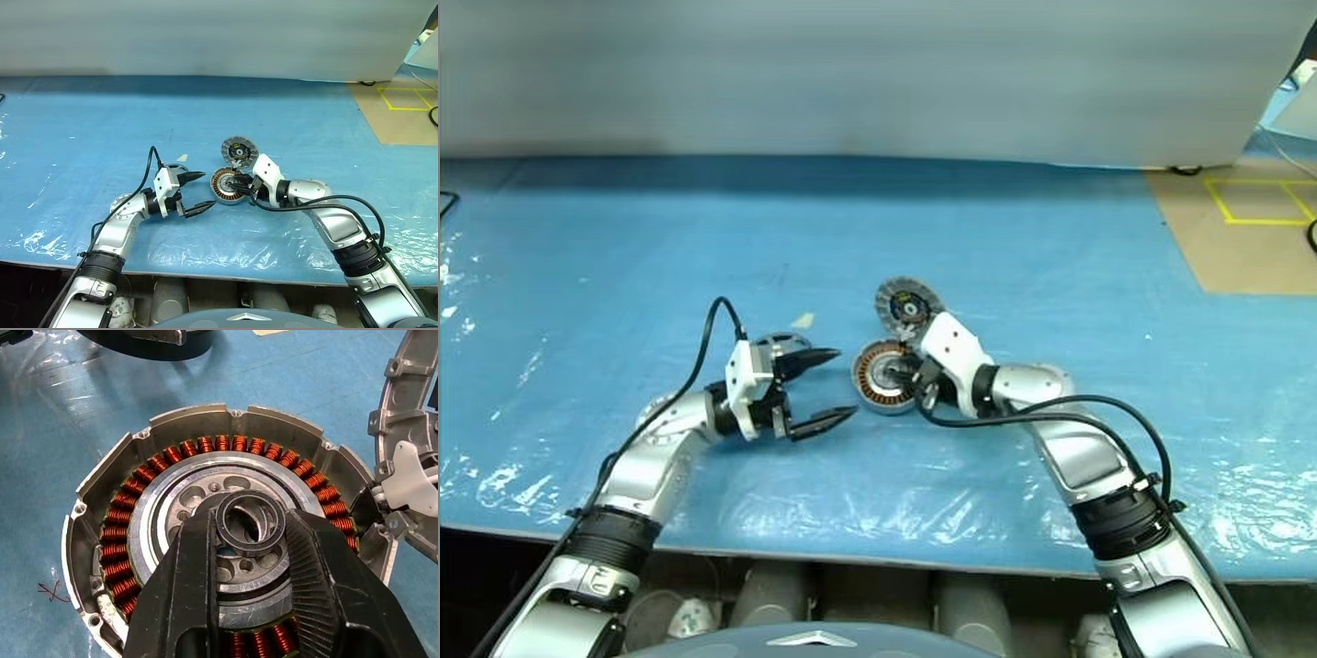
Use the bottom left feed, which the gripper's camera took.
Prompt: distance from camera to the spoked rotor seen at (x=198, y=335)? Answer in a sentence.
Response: The spoked rotor seen at (x=198, y=335) lies at roughly 188 millimeters from the camera.

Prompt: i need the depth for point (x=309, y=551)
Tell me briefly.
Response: Looking through the camera, point (x=309, y=551) is about 81 millimeters away.

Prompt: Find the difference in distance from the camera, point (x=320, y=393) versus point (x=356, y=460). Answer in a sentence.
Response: The depth offset of point (x=320, y=393) relative to point (x=356, y=460) is 72 millimeters.

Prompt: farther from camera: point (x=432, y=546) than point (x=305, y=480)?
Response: No.

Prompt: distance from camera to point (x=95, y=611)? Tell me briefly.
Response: The camera's distance to point (x=95, y=611) comes out to 99 millimeters.

